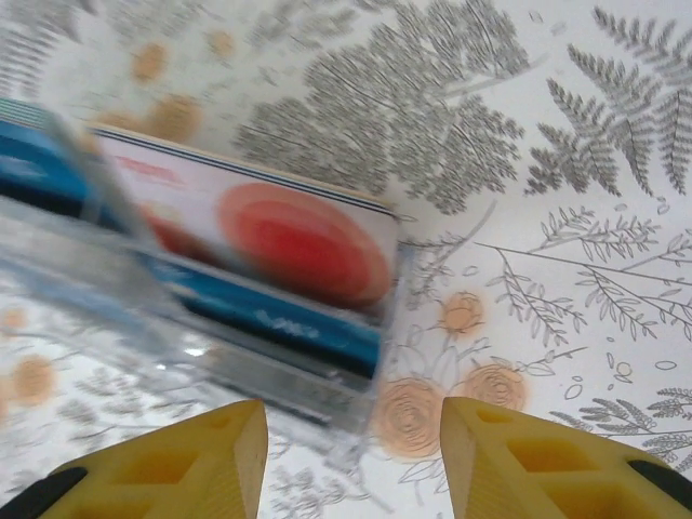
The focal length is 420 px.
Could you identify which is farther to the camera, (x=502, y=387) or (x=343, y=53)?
(x=343, y=53)

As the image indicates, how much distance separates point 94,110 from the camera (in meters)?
0.245

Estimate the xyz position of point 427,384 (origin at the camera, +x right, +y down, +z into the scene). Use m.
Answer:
(0.037, 0.060, 0.201)

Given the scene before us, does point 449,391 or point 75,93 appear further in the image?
point 75,93

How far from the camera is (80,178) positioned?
127 mm

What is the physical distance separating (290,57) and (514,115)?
11.8cm

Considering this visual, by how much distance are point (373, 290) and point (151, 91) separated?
0.196 metres

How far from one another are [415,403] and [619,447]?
0.141 meters

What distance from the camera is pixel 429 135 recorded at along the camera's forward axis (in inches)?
8.11

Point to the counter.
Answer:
(562, 162)

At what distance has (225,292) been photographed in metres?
0.140

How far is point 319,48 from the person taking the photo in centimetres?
21.9

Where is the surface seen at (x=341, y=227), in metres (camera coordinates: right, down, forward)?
(-0.002, -0.008, 0.108)

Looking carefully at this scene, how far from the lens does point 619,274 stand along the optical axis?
0.187 meters

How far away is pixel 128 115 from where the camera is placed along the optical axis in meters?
0.241

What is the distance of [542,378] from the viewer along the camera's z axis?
191mm

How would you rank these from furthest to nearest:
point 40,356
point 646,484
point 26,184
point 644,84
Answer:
point 40,356, point 644,84, point 26,184, point 646,484

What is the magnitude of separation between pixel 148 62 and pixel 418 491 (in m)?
0.271
